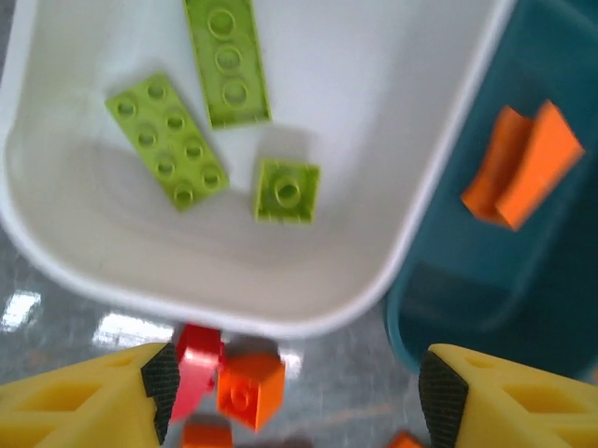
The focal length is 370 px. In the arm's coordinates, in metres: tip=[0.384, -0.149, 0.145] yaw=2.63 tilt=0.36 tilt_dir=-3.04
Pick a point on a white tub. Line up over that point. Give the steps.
White tub: at (393, 271)
Where the gripper would land: (235, 236)
Gap right in the image ~ 0.063 m
Gap up in the image ~ -0.006 m
Image right, in the arm's axes = (cos(yaw), sin(yaw)) = (cos(2.63), sin(2.63)) = (-0.872, 0.490)
Image up, in the arm's axes = (-sin(yaw), cos(yaw)) = (-0.490, -0.872)
Move = gap right * image right + gap up * image up = 0.063 * (-0.872, 0.490) + (-0.006) * (-0.490, -0.872) = (-0.052, 0.036) m
Target = tip + move = (0.384, -0.149) + (-0.052, 0.036) = (0.332, -0.113) m
Distance to move = sqrt((-0.052)**2 + 0.036**2) = 0.063 m
Lined up to begin with (within 0.02 m)? 0.063 >= 0.02, so no
